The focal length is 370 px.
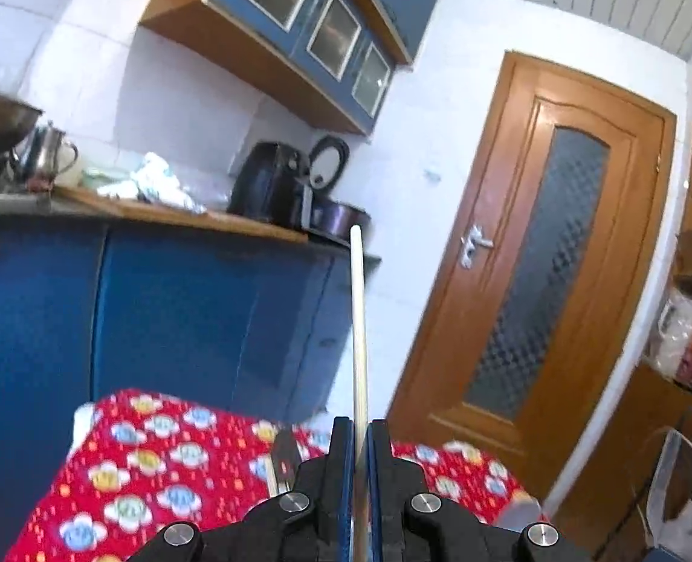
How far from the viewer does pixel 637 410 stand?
3.176 feet

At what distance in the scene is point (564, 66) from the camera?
4.309ft

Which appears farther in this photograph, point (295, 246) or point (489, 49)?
point (489, 49)

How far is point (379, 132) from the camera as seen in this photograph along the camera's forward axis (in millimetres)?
1666

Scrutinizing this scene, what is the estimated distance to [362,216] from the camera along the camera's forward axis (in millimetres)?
1519

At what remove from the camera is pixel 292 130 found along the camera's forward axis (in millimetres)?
1614

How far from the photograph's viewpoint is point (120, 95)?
0.86 meters

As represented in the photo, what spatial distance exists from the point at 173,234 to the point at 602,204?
1.54 meters

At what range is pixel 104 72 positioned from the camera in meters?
0.77

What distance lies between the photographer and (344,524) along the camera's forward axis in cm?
6.9

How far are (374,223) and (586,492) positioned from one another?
57.85 inches

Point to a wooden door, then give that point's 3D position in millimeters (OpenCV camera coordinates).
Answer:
(529, 280), at (742, -21, 1396)

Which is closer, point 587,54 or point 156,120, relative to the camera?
point 156,120

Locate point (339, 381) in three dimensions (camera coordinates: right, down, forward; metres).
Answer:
(-0.033, 0.475, 1.727)

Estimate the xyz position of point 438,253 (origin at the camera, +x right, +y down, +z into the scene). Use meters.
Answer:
(0.391, -0.122, 1.558)

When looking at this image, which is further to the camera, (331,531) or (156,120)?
(156,120)

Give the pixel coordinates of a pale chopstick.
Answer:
[357, 329]

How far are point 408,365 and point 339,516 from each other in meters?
1.56

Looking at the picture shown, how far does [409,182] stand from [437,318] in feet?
2.01
